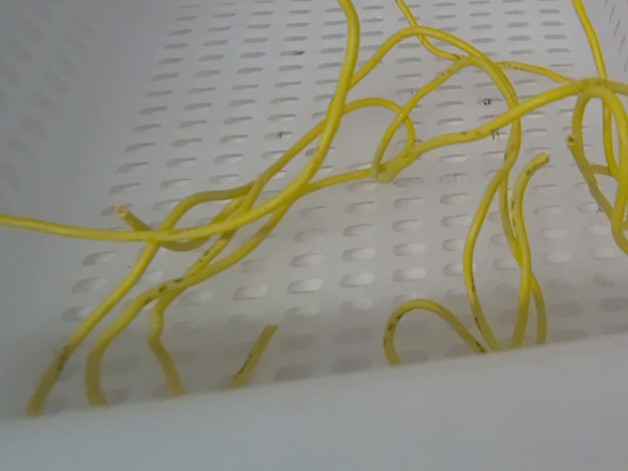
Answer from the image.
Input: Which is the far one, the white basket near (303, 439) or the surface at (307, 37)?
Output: the surface at (307, 37)
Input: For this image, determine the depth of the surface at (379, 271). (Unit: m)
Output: 0.213 meters
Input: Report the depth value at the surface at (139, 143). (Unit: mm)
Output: 285 millimeters
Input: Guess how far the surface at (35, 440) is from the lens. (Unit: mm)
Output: 96 millimeters
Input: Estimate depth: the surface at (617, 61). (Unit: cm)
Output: 22.9 centimeters
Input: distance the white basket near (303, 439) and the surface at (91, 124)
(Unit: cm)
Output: 22.9 centimeters
